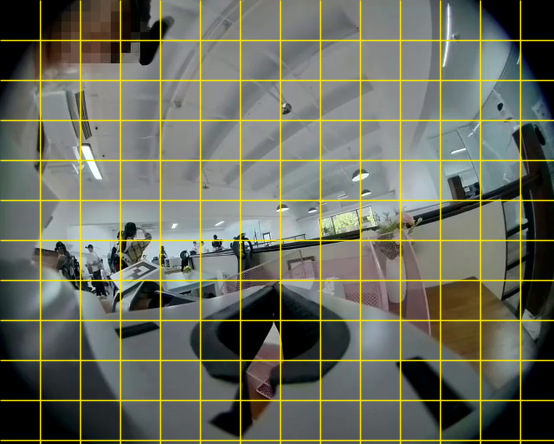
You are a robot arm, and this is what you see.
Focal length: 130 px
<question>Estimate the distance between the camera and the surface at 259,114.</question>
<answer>Approximately 2.38 metres.</answer>
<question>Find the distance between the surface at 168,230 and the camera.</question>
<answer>Approximately 4.28 metres.</answer>
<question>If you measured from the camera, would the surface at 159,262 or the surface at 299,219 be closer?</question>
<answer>The surface at 159,262.</answer>
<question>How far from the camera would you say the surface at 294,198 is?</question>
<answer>Approximately 5.90 metres.</answer>
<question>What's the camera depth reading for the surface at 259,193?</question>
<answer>Approximately 5.54 metres.</answer>
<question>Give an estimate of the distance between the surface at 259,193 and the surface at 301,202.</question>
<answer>Approximately 1.99 metres.</answer>
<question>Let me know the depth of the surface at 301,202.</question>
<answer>Approximately 5.96 metres.</answer>
